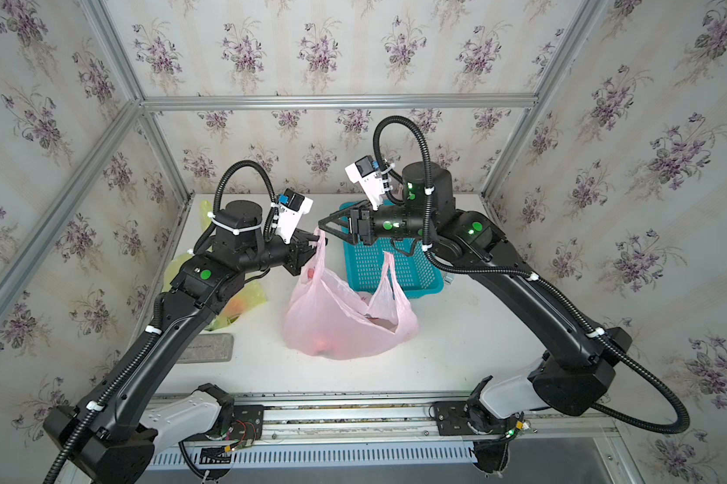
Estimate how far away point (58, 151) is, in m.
0.688
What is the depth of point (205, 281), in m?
0.458
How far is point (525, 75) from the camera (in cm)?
93.7
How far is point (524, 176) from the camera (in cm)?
107.6
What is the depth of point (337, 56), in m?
0.898
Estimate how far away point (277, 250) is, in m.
0.554
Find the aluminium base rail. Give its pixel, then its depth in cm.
(358, 419), 75.6 cm
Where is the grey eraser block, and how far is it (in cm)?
(202, 348), 82.0 cm
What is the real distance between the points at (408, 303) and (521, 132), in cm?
79.5
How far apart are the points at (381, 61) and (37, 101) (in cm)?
81.0
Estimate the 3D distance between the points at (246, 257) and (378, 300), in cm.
30.3
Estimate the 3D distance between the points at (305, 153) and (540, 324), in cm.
88.3
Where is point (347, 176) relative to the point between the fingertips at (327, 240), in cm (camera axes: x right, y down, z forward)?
3.5, -11.6, -9.8
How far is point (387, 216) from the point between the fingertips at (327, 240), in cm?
15.9
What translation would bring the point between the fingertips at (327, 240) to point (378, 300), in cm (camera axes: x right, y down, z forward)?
10.8, 12.7, 2.9
